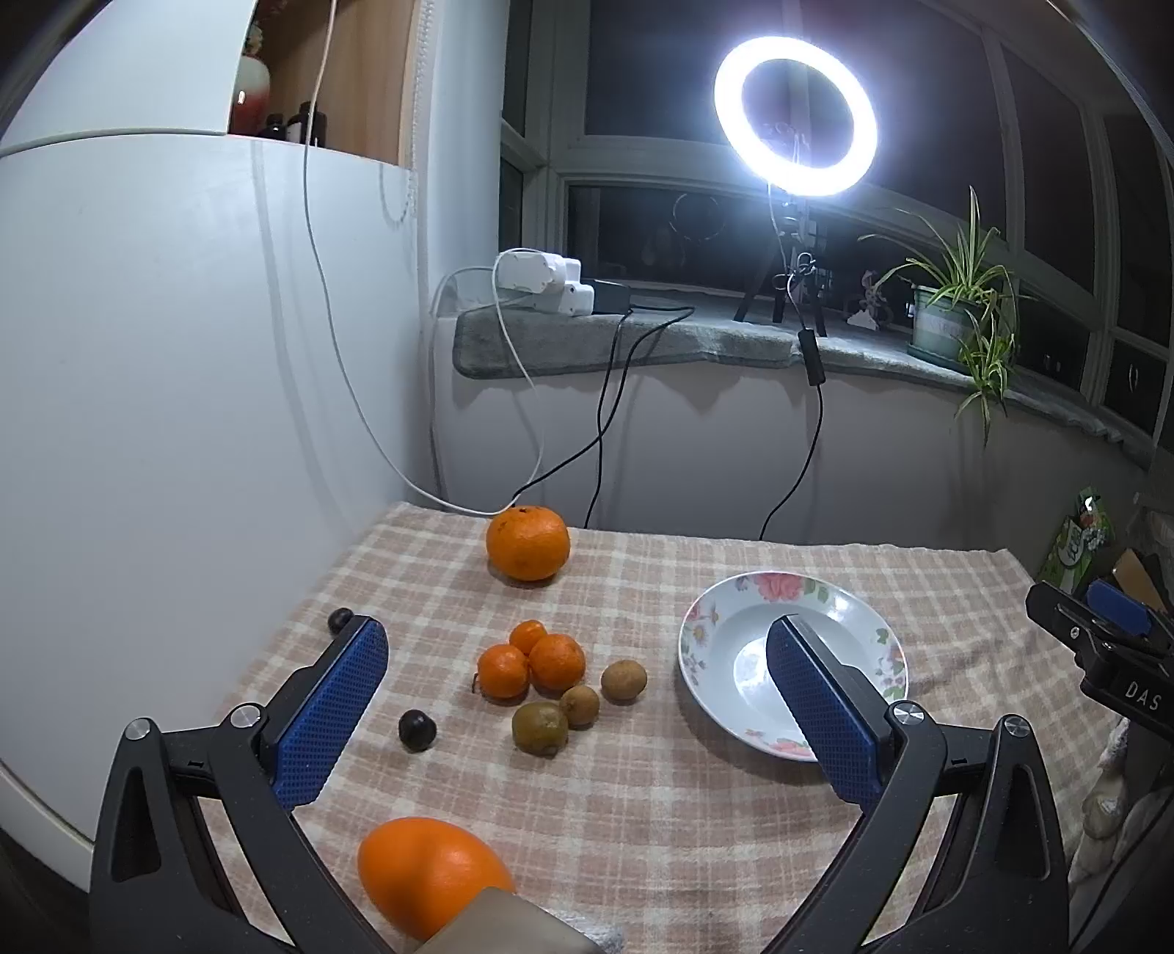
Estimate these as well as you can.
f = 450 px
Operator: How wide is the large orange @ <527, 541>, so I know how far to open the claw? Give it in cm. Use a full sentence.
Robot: Side to side, the width of the large orange @ <527, 541> is about 7.2 centimeters.
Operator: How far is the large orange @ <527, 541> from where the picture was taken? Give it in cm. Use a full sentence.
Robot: The camera sees the large orange @ <527, 541> at a depth of 37.0 centimeters.
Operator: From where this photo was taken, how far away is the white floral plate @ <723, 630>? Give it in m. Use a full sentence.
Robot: The white floral plate @ <723, 630> appears at a camera distance of 0.316 meters.
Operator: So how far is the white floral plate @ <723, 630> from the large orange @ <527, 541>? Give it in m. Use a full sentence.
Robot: The actual distance between the white floral plate @ <723, 630> and the large orange @ <527, 541> is close to 0.172 meters.
